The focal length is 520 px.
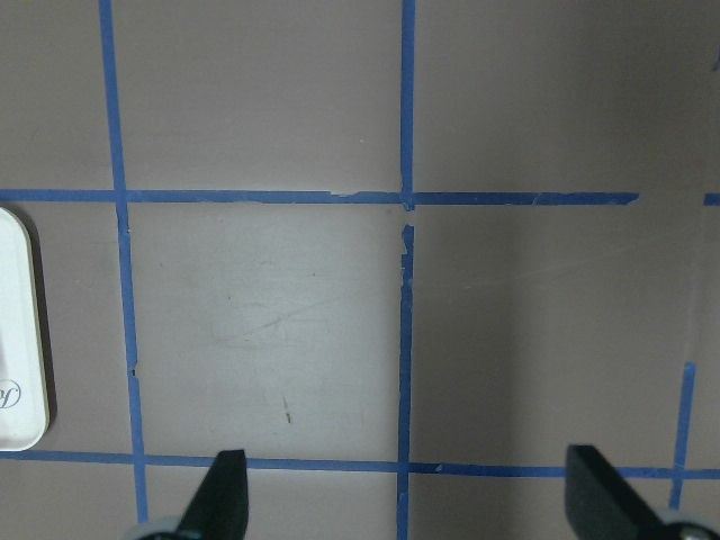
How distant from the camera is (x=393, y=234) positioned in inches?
17.04

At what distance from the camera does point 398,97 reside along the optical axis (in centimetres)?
41.4

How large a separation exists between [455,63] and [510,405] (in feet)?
0.946

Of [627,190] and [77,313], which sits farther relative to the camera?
[77,313]

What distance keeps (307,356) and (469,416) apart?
0.497 ft

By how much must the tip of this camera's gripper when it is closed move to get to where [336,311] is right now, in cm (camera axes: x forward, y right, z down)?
(28.6, -3.5, -2.4)

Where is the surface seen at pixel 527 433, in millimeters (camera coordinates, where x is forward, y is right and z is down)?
(457, 144, 142)

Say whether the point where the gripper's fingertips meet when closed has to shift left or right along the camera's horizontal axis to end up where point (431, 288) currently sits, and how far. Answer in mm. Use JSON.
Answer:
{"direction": "right", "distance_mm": 45}

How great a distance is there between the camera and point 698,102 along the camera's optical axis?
40.5 cm

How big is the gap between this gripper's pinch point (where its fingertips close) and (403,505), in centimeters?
35.1

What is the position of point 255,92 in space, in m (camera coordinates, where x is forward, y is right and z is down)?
(0.418, -0.086, -0.144)

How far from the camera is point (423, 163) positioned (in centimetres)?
42.2

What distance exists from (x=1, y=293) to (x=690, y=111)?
0.591 m

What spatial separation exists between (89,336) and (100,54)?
0.238 metres

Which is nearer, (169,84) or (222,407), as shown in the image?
(169,84)

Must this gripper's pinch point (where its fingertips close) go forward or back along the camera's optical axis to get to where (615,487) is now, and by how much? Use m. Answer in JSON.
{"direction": "back", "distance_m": 0.040}

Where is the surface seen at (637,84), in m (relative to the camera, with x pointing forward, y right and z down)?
(0.405, 0.213, -0.146)

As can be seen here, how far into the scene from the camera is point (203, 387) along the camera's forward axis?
1.519ft

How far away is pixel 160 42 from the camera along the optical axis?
1.361 feet

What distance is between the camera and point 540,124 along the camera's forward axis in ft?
1.355

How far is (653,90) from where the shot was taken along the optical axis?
0.405m

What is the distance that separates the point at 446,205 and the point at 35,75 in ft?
1.152

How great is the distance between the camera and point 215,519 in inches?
4.57

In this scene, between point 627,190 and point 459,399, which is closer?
point 627,190

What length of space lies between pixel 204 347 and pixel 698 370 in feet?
1.390
